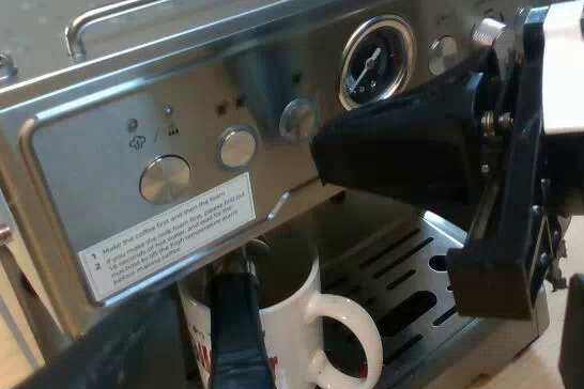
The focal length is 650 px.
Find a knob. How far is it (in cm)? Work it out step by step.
Pixel: (165, 180)
Endpoints: (140, 180), (189, 180)
Size in the image = 189 - 140 = 49 px
Actual size: about 1.8 cm
Distance from the camera = focal length * actual size / size in the image = 650 * 1.8 / 49 = 23.9 cm
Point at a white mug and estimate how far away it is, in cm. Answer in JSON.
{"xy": [291, 322], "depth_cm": 35.9}
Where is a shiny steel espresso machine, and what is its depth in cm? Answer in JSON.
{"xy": [157, 133], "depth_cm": 22.1}
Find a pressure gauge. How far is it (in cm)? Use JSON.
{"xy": [379, 55], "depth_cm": 28.2}
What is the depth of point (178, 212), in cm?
24.2
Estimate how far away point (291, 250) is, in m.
0.384
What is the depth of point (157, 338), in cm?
10.6
